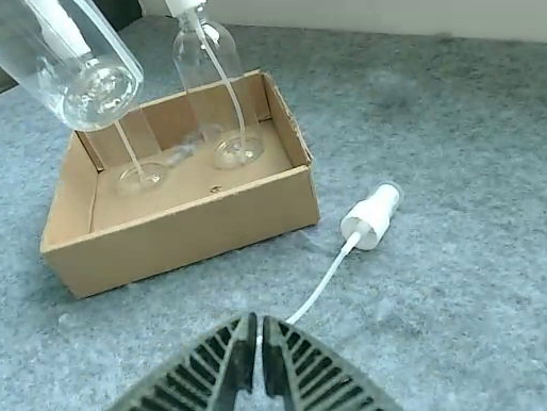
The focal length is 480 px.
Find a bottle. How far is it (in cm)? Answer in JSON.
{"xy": [204, 50], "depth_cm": 30.1}
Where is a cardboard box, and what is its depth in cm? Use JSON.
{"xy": [105, 240], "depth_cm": 25.6}
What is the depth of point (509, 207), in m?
0.268
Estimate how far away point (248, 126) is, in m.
0.336
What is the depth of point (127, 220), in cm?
33.1
